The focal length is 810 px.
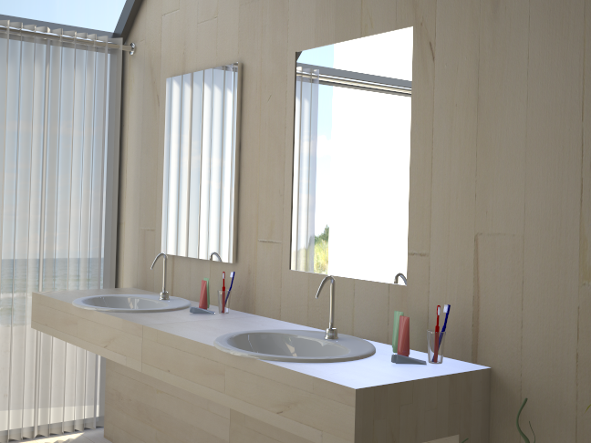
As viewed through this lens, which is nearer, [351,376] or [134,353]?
[351,376]

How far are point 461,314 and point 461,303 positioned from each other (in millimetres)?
31

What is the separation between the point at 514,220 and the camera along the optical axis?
2327 mm

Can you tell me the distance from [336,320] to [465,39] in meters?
1.11

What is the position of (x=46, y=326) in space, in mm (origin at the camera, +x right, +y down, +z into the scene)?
(-1174, 495, 3841)

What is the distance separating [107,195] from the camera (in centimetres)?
432

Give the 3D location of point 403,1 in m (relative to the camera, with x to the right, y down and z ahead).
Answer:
(0.36, -0.74, 2.70)

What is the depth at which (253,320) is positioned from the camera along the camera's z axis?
3232 millimetres

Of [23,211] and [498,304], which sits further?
[23,211]

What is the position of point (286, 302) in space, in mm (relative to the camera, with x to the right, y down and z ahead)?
(-34, 319, 3213)

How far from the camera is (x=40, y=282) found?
4.12 metres

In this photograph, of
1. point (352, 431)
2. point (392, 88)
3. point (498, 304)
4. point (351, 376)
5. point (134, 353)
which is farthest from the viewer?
point (134, 353)

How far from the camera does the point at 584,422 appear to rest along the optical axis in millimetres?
2147

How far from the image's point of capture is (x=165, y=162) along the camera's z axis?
399 centimetres

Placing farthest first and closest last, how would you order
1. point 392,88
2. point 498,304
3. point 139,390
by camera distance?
1. point 139,390
2. point 392,88
3. point 498,304

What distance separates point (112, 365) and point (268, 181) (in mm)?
1497

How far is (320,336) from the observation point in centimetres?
280

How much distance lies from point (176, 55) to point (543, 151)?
2.23m

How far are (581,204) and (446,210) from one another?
1.59ft

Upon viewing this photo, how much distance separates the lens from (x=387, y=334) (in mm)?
2751

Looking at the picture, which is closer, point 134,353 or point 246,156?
point 134,353

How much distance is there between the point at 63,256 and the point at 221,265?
40.4 inches

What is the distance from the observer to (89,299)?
3726 millimetres
